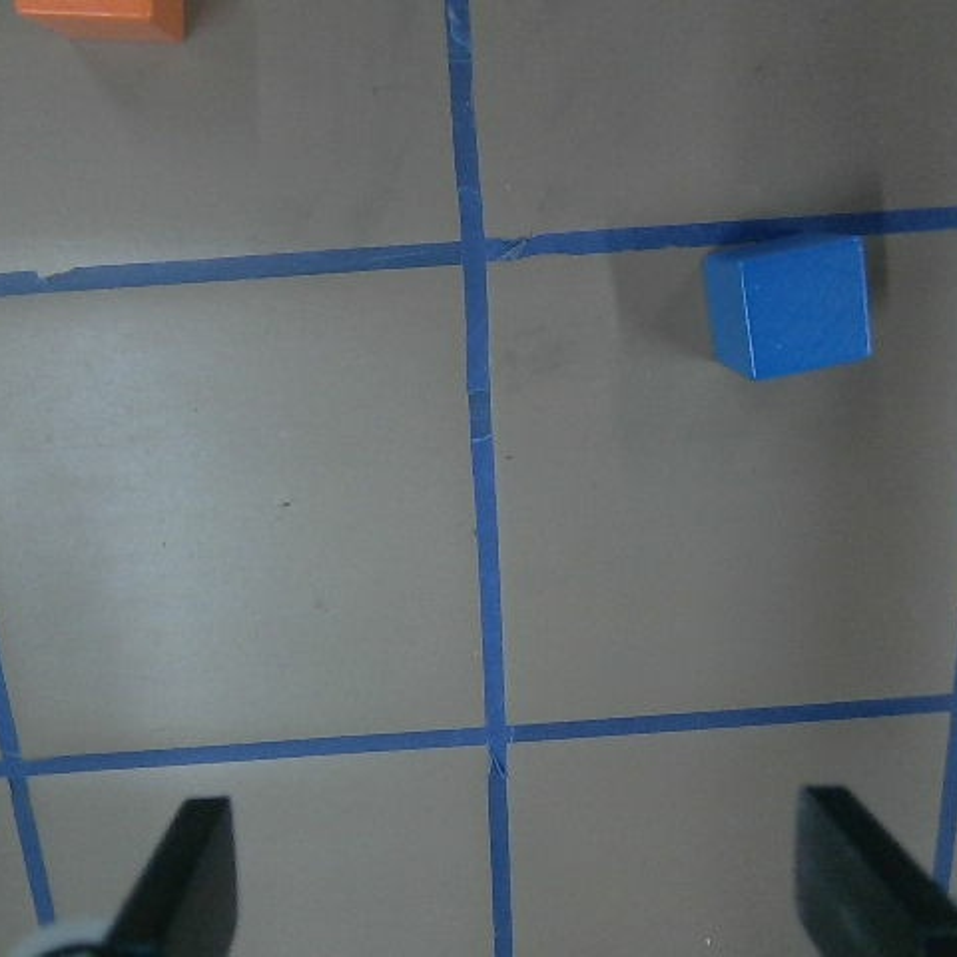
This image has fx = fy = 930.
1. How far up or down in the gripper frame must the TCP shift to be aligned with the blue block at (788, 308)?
4.0 inches up
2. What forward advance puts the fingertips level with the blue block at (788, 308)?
~8.5 inches
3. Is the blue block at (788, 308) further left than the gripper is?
no
